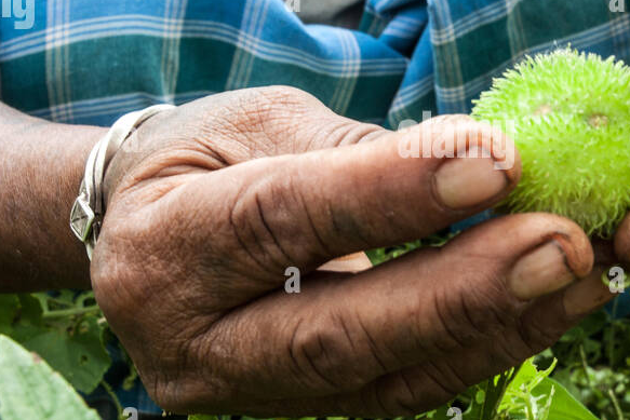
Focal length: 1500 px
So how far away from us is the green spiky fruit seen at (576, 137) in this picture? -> 403 millimetres.
